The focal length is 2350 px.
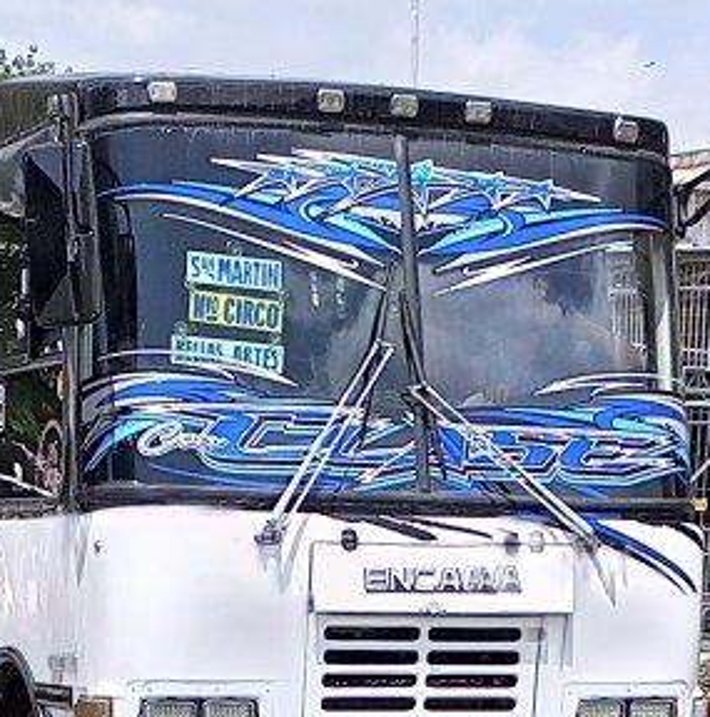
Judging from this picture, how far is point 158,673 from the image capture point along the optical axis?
796 cm

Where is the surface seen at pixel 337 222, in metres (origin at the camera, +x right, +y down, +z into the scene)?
(-0.06, -0.48, 8.46)

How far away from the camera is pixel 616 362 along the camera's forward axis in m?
8.77

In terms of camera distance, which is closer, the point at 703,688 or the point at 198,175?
the point at 198,175

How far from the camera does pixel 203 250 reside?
827 centimetres

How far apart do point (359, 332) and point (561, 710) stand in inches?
60.4

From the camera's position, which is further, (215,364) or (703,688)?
(703,688)

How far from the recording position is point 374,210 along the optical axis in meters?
8.52

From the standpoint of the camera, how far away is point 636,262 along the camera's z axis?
8.94 m

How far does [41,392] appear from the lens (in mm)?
8631

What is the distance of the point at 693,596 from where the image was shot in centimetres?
870

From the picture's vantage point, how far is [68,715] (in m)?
8.22

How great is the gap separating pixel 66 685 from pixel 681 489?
94.9 inches

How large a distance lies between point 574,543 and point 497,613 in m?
0.41

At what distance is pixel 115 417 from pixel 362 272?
3.46ft

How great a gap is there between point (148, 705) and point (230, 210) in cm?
176

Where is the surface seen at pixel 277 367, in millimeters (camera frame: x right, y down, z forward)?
(-271, 31, 8254)

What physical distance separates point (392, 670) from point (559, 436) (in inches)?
42.0

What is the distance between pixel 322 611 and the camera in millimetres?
8117

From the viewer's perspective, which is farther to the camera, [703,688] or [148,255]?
[703,688]

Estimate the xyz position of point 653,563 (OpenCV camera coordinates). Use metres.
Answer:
(1.09, 0.75, 8.64)
